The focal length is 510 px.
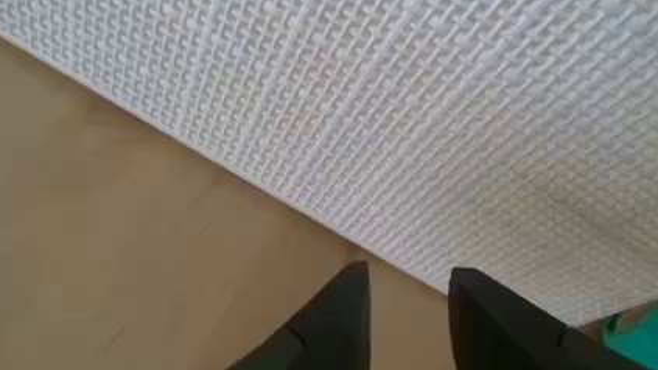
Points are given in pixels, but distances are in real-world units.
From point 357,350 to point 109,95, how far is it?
0.455 feet

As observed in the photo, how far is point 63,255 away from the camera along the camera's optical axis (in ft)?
0.48

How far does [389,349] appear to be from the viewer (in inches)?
6.95

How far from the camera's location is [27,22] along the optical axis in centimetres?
16.5

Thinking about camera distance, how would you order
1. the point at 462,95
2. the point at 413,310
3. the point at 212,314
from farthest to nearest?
the point at 413,310 > the point at 212,314 > the point at 462,95

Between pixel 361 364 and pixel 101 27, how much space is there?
0.422 ft

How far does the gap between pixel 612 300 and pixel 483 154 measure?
0.07 m

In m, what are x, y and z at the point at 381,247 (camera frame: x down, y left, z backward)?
(0.022, -0.019, -0.177)

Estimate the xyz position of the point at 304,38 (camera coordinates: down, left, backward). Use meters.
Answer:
(-0.038, 0.006, -0.132)

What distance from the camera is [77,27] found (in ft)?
0.52

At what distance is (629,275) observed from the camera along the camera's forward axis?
0.467 ft

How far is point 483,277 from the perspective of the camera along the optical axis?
9.5 centimetres

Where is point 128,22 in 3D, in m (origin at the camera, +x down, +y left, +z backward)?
(-0.047, 0.058, -0.150)

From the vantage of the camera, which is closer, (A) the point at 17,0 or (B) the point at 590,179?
(B) the point at 590,179

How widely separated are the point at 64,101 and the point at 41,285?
0.218ft

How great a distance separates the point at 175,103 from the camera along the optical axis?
166 millimetres

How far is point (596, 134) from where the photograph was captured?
0.12 meters

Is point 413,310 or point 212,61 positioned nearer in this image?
point 212,61

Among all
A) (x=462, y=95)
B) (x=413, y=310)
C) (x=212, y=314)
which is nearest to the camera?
(x=462, y=95)

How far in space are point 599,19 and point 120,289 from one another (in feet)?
0.47

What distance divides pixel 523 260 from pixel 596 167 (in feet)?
0.14

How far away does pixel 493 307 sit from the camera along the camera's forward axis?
3.14 inches
